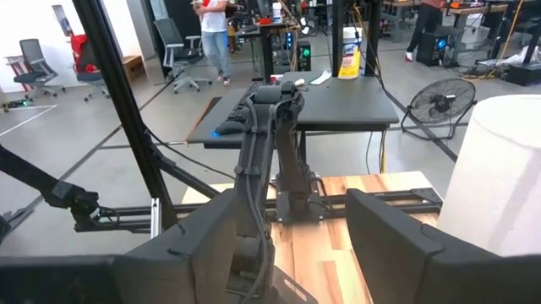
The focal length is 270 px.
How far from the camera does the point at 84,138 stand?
3261mm

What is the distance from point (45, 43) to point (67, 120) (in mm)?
1948

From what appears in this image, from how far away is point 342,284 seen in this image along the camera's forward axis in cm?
57.9

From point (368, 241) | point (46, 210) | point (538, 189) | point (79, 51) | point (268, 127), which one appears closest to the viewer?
point (368, 241)

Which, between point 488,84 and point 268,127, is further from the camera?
point 488,84

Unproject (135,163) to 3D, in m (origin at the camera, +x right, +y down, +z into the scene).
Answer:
(-1.289, 0.093, 2.659)

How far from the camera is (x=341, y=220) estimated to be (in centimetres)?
73.4

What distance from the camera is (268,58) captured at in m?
3.599

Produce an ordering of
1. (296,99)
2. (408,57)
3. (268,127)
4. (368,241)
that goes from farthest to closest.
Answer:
(408,57) → (296,99) → (268,127) → (368,241)

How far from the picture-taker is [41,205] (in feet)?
7.322

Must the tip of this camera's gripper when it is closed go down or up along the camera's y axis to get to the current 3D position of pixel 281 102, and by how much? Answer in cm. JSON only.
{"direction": "up", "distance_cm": 9.7}

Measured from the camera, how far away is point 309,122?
94.7 cm

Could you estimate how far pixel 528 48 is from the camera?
11.791ft

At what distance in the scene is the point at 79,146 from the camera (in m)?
3.072

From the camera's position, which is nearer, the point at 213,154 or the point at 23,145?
the point at 213,154

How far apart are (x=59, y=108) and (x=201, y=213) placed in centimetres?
537.7

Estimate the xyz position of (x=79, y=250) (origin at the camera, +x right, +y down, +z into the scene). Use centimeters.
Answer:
(-123.5, 63.4, 178.1)

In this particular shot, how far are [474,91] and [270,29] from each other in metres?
2.332

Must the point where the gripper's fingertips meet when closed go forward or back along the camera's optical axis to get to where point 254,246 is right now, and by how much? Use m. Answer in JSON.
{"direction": "forward", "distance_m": 0.228}

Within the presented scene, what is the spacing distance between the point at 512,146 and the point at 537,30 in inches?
189.04

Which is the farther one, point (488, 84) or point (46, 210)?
point (488, 84)

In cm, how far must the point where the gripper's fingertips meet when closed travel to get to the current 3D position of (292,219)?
64.4

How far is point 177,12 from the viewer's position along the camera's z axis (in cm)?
477.7

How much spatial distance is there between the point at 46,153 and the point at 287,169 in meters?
3.435

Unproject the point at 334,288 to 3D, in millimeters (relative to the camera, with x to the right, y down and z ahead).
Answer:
(139, 283, 573)

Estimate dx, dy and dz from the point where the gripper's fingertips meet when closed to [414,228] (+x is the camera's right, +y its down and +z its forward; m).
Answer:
(0.028, 0.001, -0.038)

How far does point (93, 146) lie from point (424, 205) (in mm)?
3317
